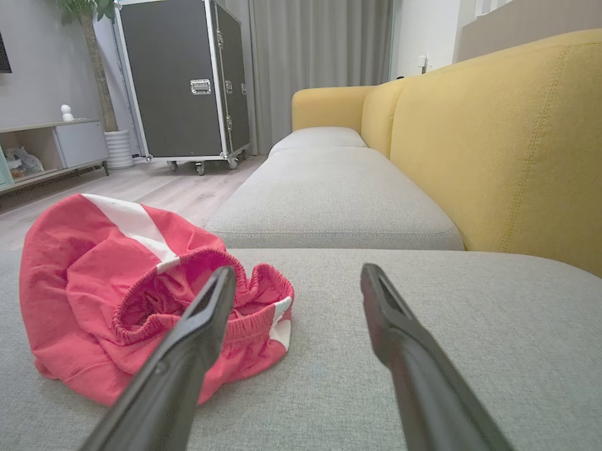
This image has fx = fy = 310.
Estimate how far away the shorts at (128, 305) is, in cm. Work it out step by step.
Actual span ≈ 21.3 cm
Endpoints: (20, 283), (288, 338)
Apparent span = √((288 - 20)² + (338 - 283)²) = 274 px
Distance from the camera = focal length × actual span / apparent span = 310 × 21.3 / 274 = 24.1 cm
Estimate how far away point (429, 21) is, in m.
1.854
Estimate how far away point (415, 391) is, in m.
0.065
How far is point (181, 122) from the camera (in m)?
2.483
